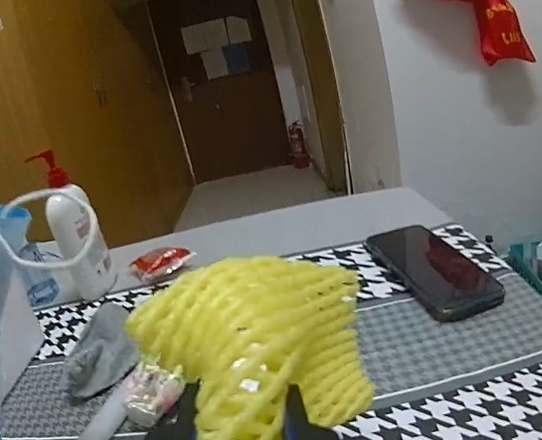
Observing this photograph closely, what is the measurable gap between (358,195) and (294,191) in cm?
257.7

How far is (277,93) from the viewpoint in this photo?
3764 mm

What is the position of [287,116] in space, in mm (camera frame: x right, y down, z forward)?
(178, -1053, 3852)

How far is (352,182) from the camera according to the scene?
7.299 feet

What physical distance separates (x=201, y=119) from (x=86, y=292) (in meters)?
3.578

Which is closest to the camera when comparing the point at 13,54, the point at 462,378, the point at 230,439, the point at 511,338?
the point at 230,439

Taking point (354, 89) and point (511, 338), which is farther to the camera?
point (354, 89)

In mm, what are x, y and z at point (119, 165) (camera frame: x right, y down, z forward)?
(-833, -328, 2046)

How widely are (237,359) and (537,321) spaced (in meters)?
0.284

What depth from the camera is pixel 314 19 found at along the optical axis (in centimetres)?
249.8

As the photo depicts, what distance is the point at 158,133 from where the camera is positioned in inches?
119.49

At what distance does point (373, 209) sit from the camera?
0.539 m

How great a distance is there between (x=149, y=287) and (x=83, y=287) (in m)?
0.087

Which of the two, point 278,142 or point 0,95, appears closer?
point 0,95

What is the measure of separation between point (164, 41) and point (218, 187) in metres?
1.614

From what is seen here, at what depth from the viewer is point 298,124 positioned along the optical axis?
379.8cm

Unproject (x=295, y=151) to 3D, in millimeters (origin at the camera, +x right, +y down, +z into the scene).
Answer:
(243, -679, 3799)

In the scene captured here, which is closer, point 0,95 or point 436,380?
point 436,380

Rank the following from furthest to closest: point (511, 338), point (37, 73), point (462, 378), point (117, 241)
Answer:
point (117, 241) → point (37, 73) → point (511, 338) → point (462, 378)

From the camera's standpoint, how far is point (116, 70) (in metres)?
2.258

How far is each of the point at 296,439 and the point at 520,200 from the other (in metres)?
1.684

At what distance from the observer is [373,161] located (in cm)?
168.8

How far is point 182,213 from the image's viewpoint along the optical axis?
10.595ft
